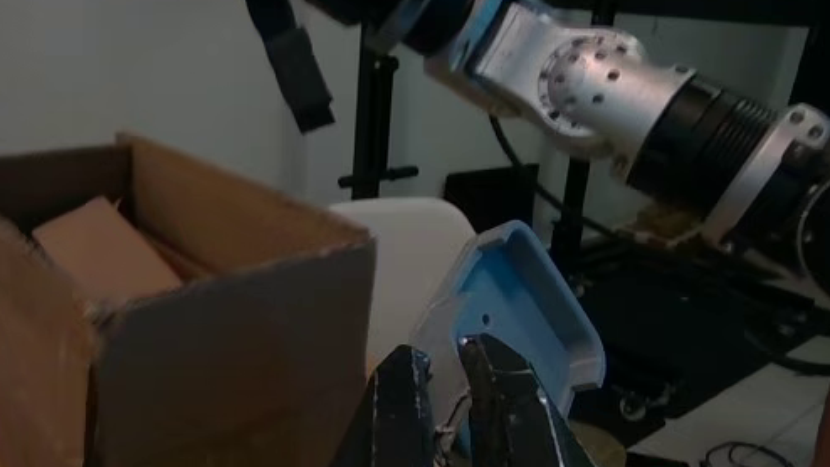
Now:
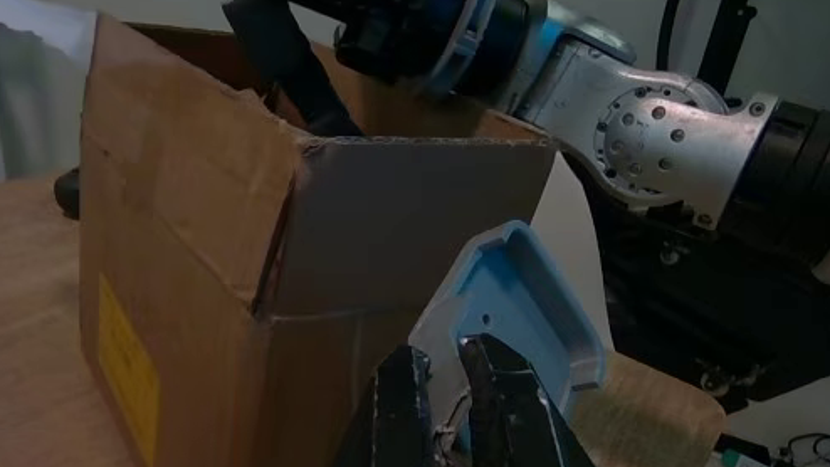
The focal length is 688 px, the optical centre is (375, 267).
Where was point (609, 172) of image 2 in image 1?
moved
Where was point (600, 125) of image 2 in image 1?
moved
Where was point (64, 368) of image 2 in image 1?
out of view
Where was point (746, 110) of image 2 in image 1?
moved
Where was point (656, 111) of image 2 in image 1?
moved
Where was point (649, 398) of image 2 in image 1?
hidden
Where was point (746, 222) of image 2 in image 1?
moved
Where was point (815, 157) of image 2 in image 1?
moved
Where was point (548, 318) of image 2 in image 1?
on the gripper
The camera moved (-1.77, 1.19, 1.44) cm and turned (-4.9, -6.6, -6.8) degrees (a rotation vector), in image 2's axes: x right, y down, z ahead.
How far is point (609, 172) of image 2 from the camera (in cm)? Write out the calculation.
Same point in image 1: it moved, so can't triangulate
Estimated depth ≈ 31.5 cm
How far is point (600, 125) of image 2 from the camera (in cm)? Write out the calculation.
Same point in image 1: it moved, so can't triangulate
Estimated depth ≈ 30.6 cm
